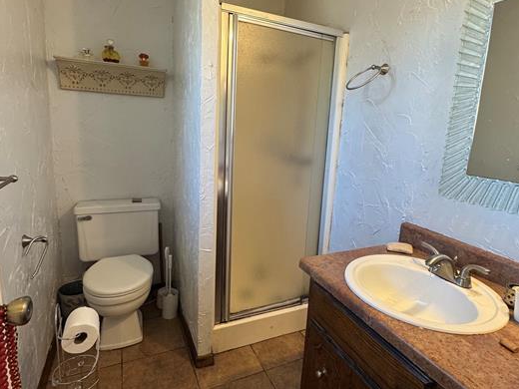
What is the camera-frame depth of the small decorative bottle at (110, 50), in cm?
184.4
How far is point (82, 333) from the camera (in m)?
1.138
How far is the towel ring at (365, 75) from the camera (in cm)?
151.3
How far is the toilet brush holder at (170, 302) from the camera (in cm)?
202.0
